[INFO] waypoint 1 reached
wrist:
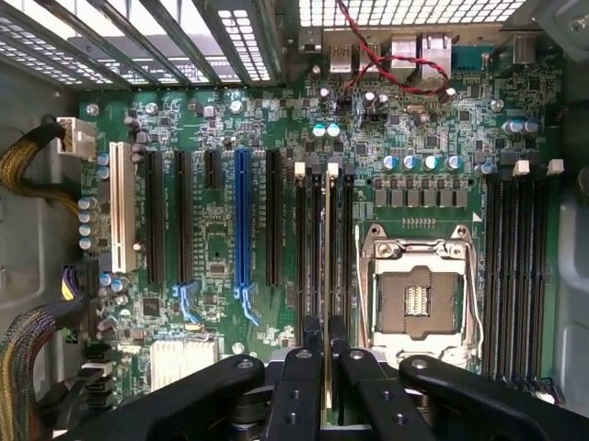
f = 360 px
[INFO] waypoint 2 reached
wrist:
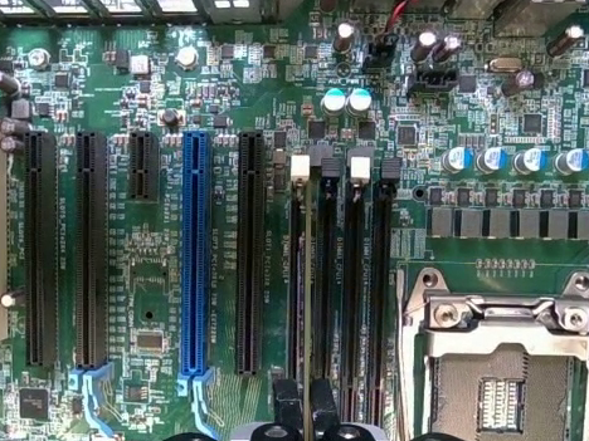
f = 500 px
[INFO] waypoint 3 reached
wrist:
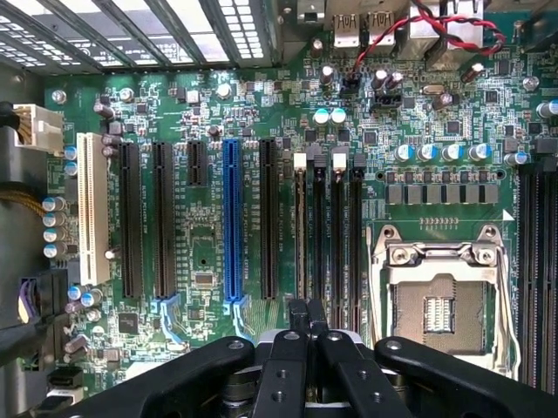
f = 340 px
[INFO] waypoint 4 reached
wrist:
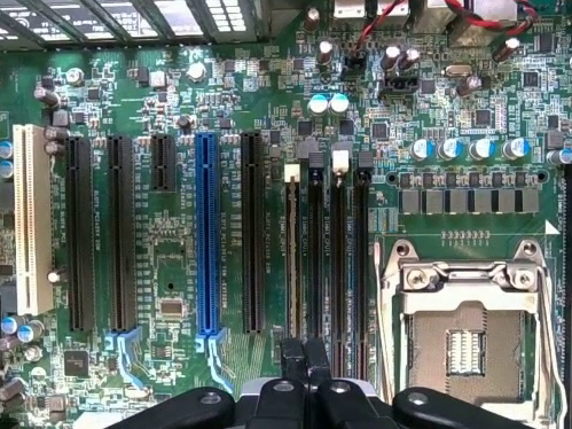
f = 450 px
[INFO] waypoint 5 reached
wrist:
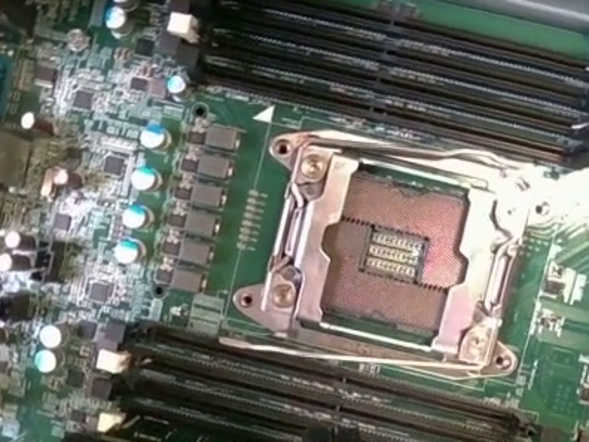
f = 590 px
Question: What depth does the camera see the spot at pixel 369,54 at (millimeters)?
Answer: 209 millimetres

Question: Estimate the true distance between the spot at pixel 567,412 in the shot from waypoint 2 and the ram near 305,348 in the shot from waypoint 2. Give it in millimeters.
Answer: 101 millimetres

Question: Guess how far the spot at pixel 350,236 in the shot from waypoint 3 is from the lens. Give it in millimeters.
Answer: 192 millimetres

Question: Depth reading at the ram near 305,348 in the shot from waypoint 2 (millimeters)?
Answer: 183 millimetres

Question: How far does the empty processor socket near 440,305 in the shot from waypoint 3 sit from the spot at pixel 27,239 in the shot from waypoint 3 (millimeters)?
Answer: 239 millimetres

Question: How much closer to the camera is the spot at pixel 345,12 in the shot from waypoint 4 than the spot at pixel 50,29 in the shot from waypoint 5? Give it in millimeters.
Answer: 29 millimetres

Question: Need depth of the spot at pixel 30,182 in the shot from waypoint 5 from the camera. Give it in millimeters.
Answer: 215 millimetres

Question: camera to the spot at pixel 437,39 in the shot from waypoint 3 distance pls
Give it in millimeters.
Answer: 166 millimetres

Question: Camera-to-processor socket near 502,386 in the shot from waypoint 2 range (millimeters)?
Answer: 185 millimetres

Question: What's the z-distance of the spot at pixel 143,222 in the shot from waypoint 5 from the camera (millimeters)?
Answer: 205 millimetres

